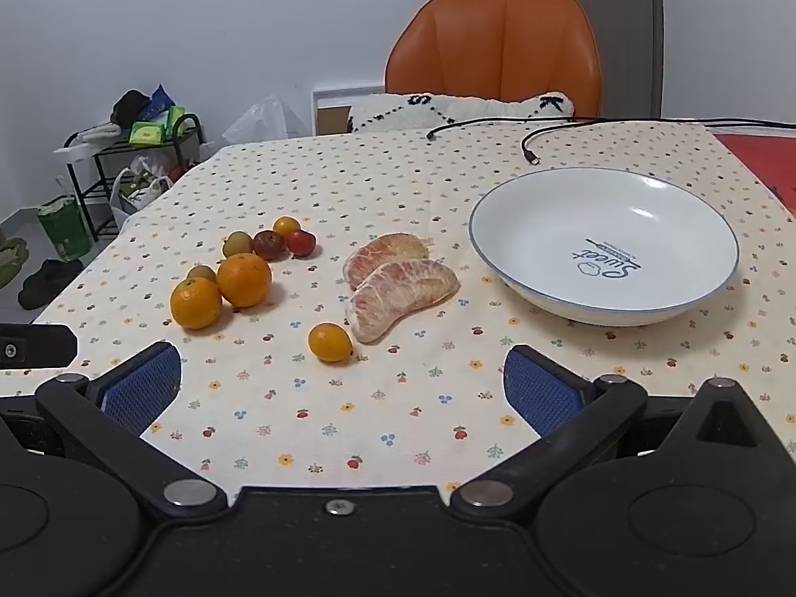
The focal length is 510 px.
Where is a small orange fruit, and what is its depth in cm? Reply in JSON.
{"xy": [326, 339], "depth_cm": 30.8}
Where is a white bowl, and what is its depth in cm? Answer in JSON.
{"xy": [601, 247], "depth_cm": 36.5}
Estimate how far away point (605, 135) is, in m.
0.587
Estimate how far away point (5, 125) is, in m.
2.298
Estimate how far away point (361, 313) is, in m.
0.329
